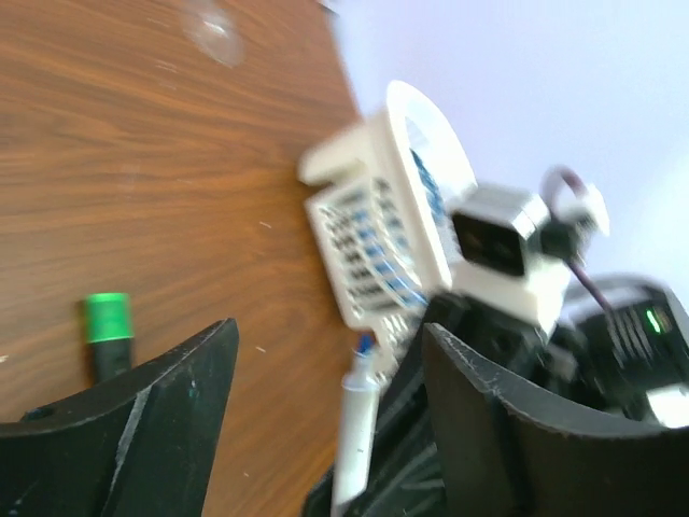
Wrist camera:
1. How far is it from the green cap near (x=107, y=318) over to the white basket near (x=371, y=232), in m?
About 0.294 m, straight-line.
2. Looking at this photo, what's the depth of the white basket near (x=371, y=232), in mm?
Approximately 493 mm.
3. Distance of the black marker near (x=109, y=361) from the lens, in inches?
I'd estimate 10.8 in.
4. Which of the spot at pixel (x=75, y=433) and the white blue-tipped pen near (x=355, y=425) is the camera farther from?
Farther: the white blue-tipped pen near (x=355, y=425)
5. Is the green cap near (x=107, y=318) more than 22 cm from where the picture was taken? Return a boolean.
true
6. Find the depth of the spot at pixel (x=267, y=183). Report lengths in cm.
Depth: 49.5 cm.
